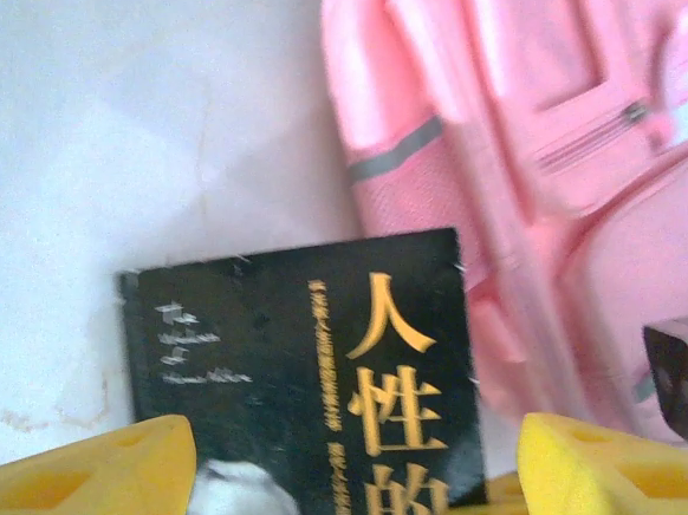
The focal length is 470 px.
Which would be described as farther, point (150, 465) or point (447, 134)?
point (447, 134)

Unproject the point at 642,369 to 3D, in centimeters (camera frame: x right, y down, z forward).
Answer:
(16.4, 6.1, 25.1)

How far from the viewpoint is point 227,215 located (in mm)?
240

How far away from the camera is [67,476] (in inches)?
2.82

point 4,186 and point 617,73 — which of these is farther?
point 617,73

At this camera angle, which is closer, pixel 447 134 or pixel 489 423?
pixel 447 134

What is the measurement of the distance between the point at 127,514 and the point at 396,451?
11.6 cm

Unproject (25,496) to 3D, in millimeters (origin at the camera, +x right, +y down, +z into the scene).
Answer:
(-46, 35, 67)

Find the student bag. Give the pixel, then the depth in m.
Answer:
[538,160], 0.223 m

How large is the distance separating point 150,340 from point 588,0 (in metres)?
0.281

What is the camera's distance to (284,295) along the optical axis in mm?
175

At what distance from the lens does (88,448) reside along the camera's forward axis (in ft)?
0.250

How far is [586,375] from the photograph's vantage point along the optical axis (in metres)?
0.247

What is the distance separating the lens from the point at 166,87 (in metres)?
0.230

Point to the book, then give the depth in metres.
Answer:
[313,372], 0.172 metres

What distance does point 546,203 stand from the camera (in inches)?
8.86

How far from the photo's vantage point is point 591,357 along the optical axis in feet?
0.796

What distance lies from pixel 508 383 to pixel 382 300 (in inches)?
4.96

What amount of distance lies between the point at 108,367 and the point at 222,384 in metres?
0.071
